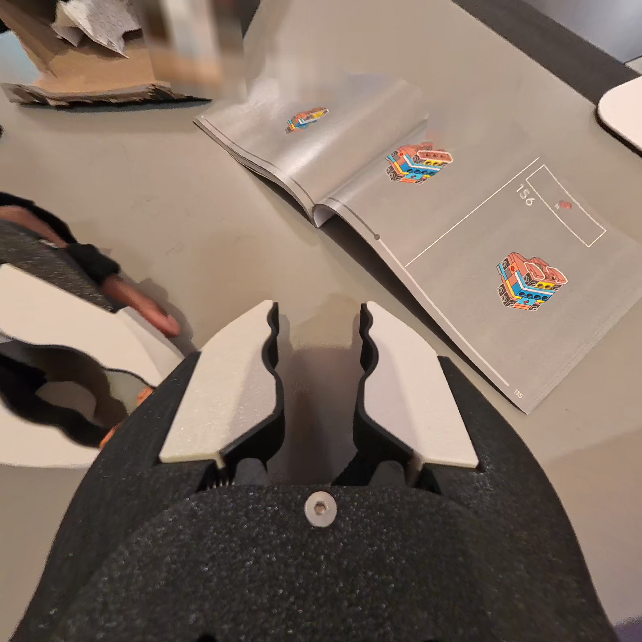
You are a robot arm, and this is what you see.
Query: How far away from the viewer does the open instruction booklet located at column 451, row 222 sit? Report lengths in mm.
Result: 155 millimetres.
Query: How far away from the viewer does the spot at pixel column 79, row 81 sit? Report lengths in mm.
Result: 312 millimetres.
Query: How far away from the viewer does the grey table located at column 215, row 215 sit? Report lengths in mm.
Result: 216 millimetres.
